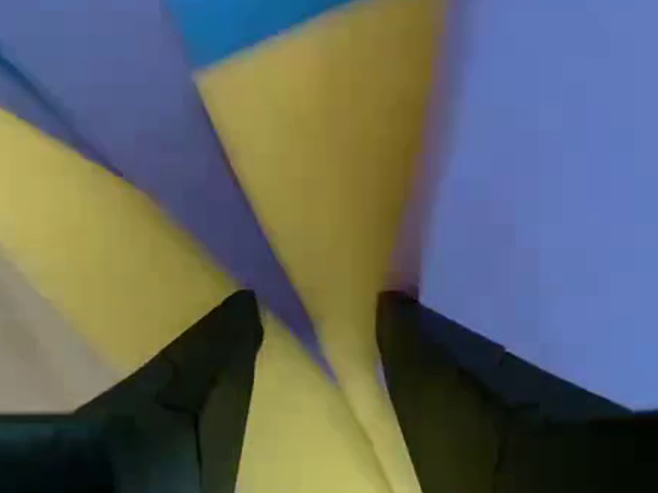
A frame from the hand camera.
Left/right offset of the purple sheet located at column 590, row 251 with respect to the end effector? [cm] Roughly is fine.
Right by 8 centimeters.
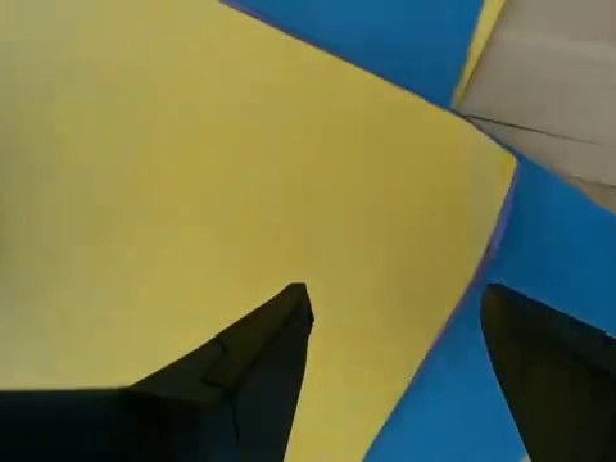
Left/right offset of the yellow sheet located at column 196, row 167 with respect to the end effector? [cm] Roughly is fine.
Left by 8 centimeters.
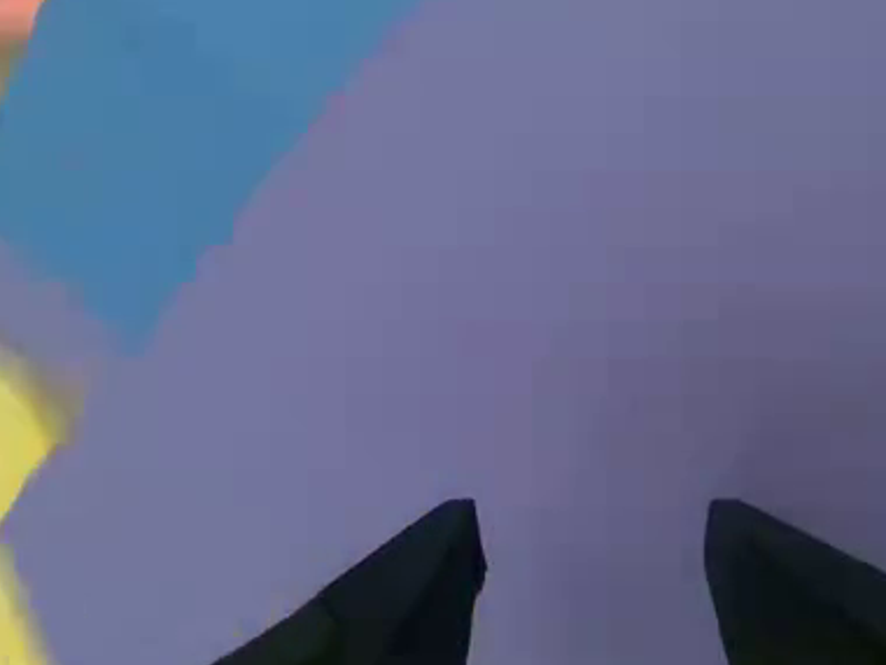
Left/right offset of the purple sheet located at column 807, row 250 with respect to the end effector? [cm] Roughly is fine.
Right by 3 centimeters.
